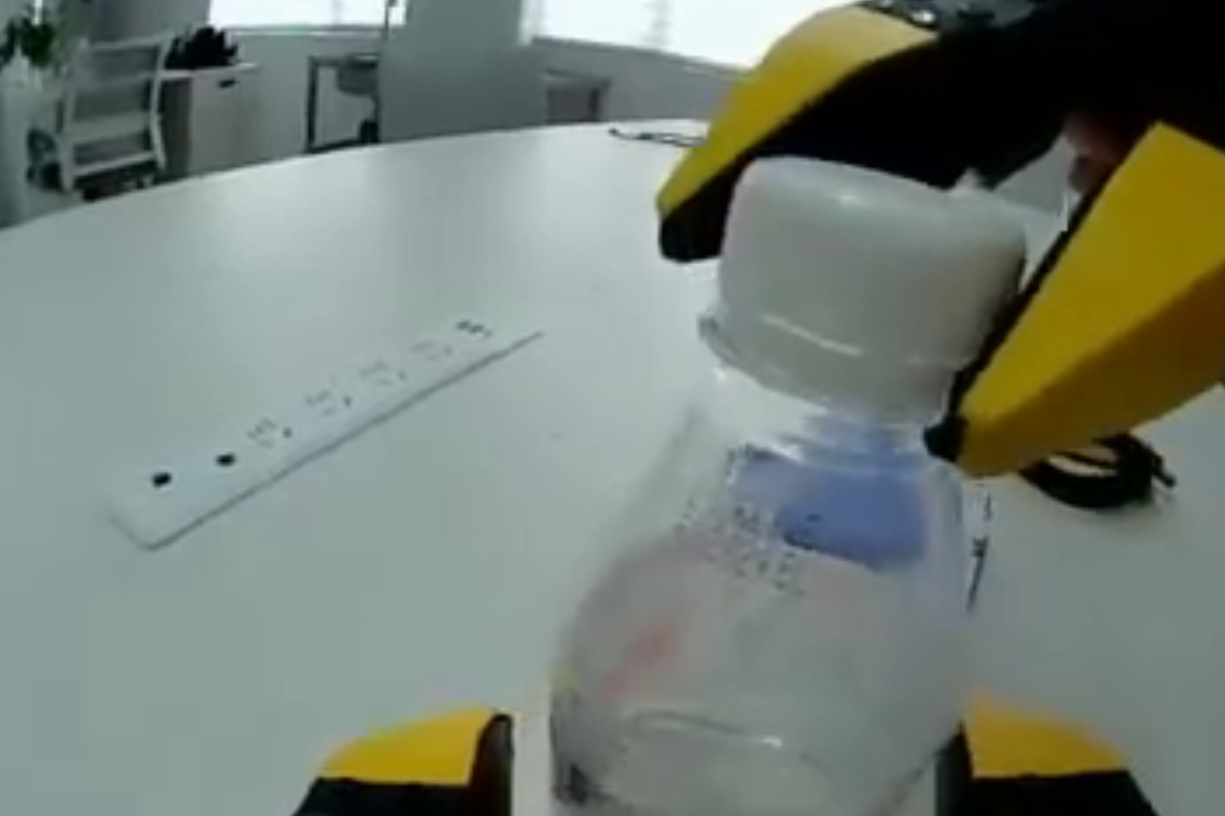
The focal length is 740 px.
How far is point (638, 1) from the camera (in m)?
2.426
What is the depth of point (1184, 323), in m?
0.070
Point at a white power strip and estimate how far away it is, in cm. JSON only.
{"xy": [320, 418], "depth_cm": 31.9}
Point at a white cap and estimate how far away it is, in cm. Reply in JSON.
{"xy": [873, 260], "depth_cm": 6.4}
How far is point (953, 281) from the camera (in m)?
0.066
